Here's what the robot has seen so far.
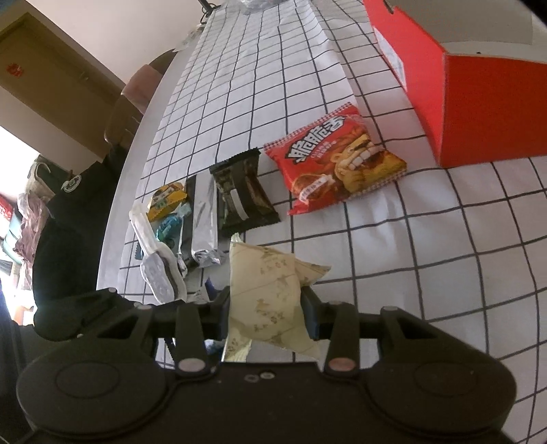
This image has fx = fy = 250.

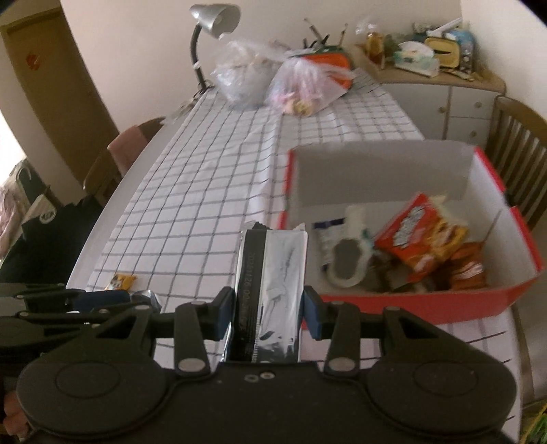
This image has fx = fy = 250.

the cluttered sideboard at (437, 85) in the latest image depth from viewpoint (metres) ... 0.63
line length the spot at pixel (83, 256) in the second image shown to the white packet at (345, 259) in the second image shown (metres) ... 0.53
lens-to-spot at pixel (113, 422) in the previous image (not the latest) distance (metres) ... 0.03
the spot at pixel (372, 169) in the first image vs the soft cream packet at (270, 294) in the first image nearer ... soft cream packet at (270, 294) in the first image
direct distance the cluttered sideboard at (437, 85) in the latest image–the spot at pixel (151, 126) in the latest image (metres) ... 1.07
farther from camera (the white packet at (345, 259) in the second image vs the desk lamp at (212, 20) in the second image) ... desk lamp
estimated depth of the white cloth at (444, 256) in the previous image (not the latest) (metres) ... 0.15
